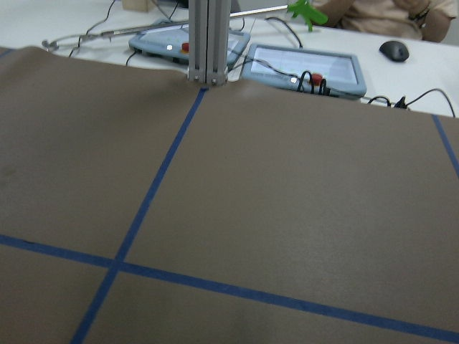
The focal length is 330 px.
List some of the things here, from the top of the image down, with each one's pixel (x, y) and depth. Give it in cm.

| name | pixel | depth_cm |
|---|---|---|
| green plastic hand | [304, 13] | 105.7 |
| aluminum profile post | [209, 20] | 51.4 |
| black computer mouse | [396, 51] | 98.5 |

